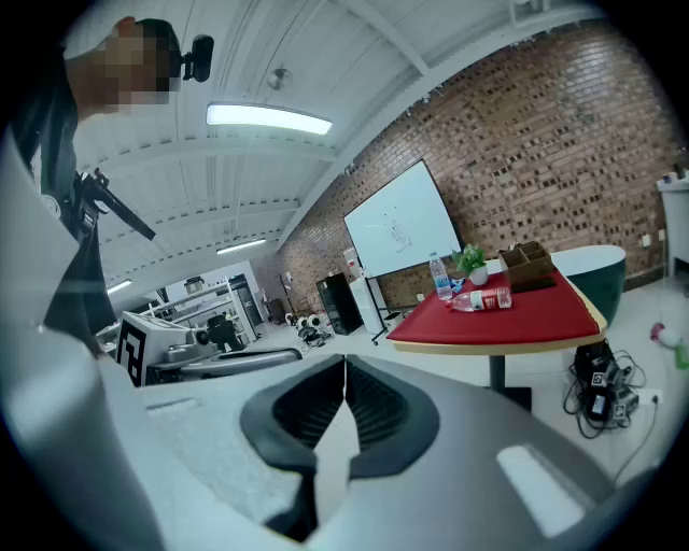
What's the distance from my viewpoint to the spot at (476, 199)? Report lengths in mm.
1205 millimeters

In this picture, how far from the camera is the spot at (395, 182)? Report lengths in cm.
146.8 centimeters

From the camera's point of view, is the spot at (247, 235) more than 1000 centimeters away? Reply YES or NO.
NO

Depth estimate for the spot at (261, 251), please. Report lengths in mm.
4717 millimeters

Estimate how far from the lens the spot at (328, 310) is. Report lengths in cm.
295.7 centimeters

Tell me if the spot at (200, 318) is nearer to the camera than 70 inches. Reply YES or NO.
NO

